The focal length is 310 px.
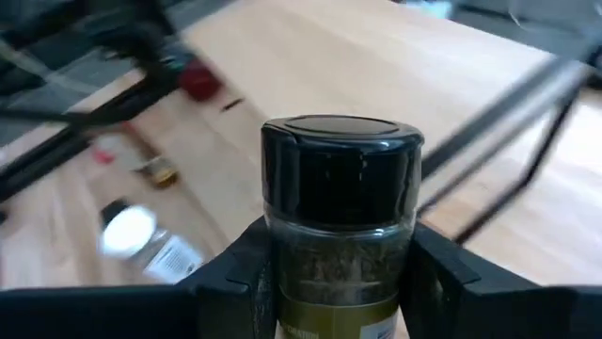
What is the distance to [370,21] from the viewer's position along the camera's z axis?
0.318 meters

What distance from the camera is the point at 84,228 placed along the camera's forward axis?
0.444 metres

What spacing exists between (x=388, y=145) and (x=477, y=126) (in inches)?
6.76

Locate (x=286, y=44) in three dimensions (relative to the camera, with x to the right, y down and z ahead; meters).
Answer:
(-0.022, -0.137, 0.329)

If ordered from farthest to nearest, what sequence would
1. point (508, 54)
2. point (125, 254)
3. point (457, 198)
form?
point (457, 198) > point (125, 254) > point (508, 54)

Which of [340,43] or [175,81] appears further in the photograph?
[175,81]

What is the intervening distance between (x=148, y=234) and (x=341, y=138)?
10.47 inches

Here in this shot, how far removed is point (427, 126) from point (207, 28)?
32.4 cm

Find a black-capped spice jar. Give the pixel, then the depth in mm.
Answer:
(340,217), 70 mm

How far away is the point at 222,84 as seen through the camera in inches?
21.85

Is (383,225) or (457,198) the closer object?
(383,225)

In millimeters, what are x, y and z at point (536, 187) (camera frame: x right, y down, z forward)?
(244, 17, 319)

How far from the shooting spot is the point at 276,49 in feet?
1.076

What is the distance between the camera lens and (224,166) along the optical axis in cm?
45.0

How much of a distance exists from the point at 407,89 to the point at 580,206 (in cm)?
22.1

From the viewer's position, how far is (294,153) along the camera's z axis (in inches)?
2.72

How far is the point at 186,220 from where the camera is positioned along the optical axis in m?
0.407

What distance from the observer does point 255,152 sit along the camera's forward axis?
452 mm

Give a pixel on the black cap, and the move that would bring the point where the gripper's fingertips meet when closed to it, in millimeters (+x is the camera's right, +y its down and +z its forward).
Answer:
(340,154), offset (-3, -22, -43)
